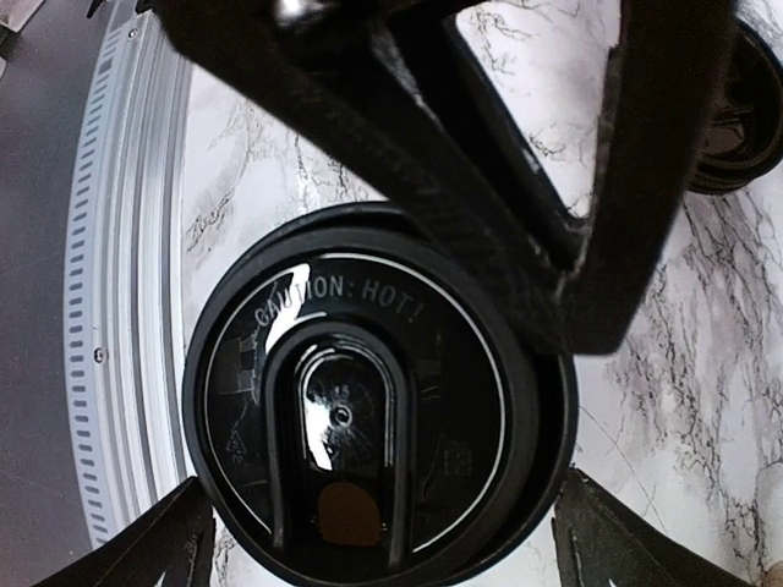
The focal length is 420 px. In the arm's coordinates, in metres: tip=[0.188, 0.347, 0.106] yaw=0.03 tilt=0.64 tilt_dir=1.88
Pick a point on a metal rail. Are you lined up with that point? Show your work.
Metal rail: pixel (124, 307)
Going straight down, the gripper lands at: (386, 504)
Error right in the image ≈ -0.192 m
Error up in the image ≈ 0.065 m
Image right, in the arm's axes = (cos(yaw), sin(yaw)) = (cos(0.03), sin(0.03)) = (1.000, 0.030)
Image up, in the arm's axes = (-sin(yaw), cos(yaw)) = (-0.030, 1.000)
Move = error right × image right + error up × image up = -0.192 × (1.000, 0.030) + 0.065 × (-0.030, 1.000) = (-0.194, 0.059) m
Goal = tip + move = (0.188, 0.347) + (-0.194, 0.059) = (-0.006, 0.406) m
Distance to move = √((-0.194)² + 0.059²) = 0.203 m
Lined up (within 0.02 m)? 0.203 ≥ 0.02, so no
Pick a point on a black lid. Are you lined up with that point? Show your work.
Black lid: pixel (356, 417)
Going straight down, the gripper lands at: (386, 504)
Error right in the image ≈ 0.000 m
Error up in the image ≈ 0.025 m
Image right, in the arm's axes = (cos(yaw), sin(yaw)) = (cos(0.03), sin(0.03)) = (1.000, 0.030)
Image up, in the arm's axes = (-sin(yaw), cos(yaw)) = (-0.030, 1.000)
Move = error right × image right + error up × image up = 0.000 × (1.000, 0.030) + 0.025 × (-0.030, 1.000) = (-0.001, 0.025) m
Goal = tip + move = (0.188, 0.347) + (-0.001, 0.025) = (0.187, 0.372) m
Distance to move = √((-0.001)² + 0.025²) = 0.025 m
Lined up (within 0.02 m)? 0.025 ≥ 0.02, so no
